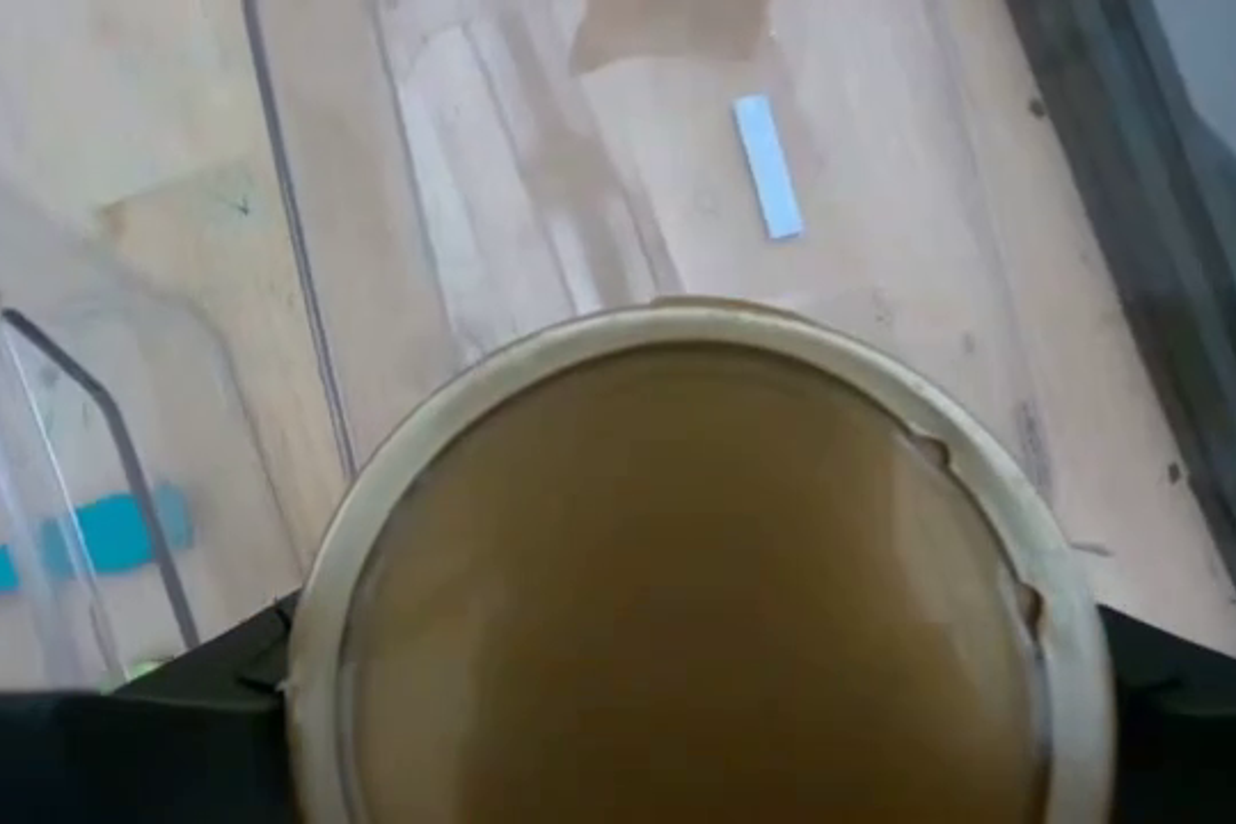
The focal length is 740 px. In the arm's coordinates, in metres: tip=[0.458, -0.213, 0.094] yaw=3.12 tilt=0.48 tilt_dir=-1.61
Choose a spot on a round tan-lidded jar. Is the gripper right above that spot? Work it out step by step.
Round tan-lidded jar: at (692, 582)
Going straight down, the gripper lands at: (651, 541)
Error right in the picture ~ -0.003 m
Error up in the picture ~ 0.000 m
Picture right, in the arm's axes = (cos(yaw), sin(yaw)) = (cos(3.12), sin(3.12)) = (-1.000, 0.022)
Picture up, in the arm's axes = (-sin(yaw), cos(yaw)) = (-0.022, -1.000)
Move = error right * picture right + error up * picture up = -0.003 * (-1.000, 0.022) + 0.000 * (-0.022, -1.000) = (0.003, 0.000) m
New position = tip + move = (0.458, -0.213) + (0.003, 0.000) = (0.461, -0.213) m
Distance to move = sqrt(0.003**2 + 0.000**2) = 0.003 m
Lined up (within 0.02 m)? 0.003 < 0.02, so yes
